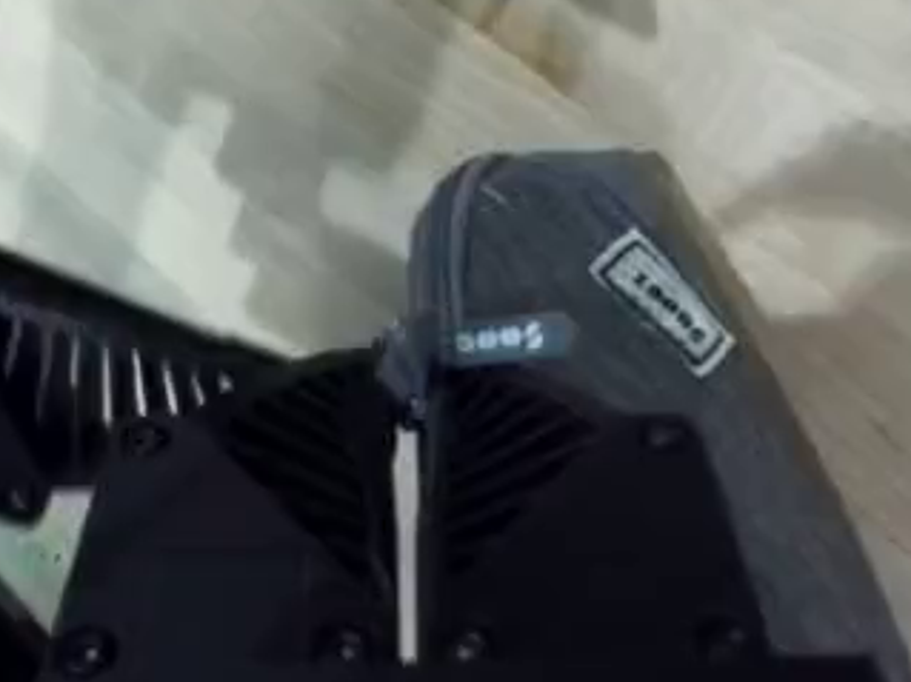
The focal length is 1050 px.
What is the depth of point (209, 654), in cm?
12.4
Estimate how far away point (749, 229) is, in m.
0.298
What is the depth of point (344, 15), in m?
0.348
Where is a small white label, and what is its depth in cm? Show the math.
Location: (632, 266)
Opposite edges: (610, 246), (723, 359)
Size in the image = √((723 − 610)² + (359 − 246)²) = 160 px
Physical size ≈ 3.6 cm
Depth = focal length × physical size ÷ size in the image = 1050 × 3.6 ÷ 160 = 23.6 cm
